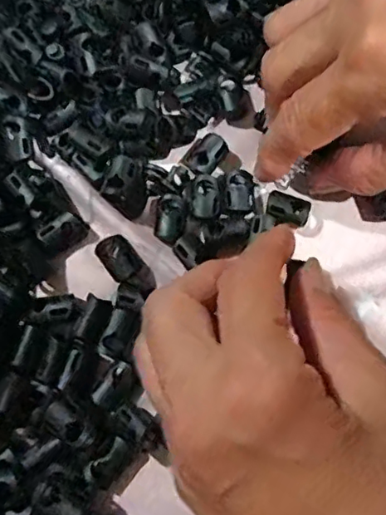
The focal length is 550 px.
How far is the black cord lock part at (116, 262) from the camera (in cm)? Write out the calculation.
Opposite edges: (104, 238), (133, 278)
Physical size ≈ 2.2 cm
Apparent size = √((133 − 104)² + (278 − 238)²) = 49 px
Distance from the camera = focal length × physical size ÷ apparent size = 550 × 2.2 ÷ 49 = 24.7 cm
